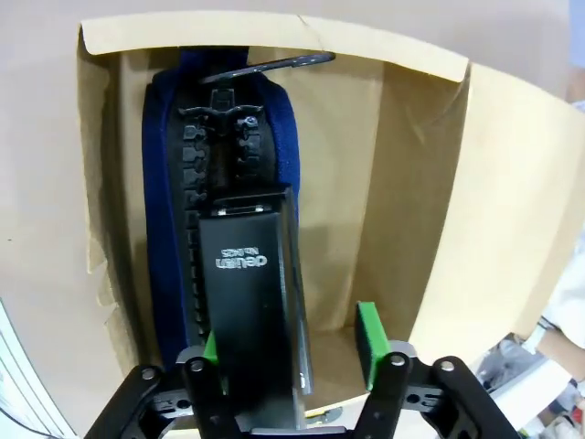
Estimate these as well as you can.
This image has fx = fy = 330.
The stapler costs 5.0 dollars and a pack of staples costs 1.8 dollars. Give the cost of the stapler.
The stapler costs 5.0 dollars.
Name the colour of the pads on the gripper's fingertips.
Green
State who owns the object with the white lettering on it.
Can't tell from the photo
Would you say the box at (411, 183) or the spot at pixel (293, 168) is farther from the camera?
the box at (411, 183)
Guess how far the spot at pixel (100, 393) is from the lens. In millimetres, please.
253 millimetres
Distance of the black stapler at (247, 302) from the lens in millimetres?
106 millimetres
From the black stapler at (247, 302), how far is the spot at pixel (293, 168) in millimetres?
61 millimetres
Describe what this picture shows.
A gripper with green fingertip pads reaches into an open brown container that holds a black stapler and a dark blue and black item.
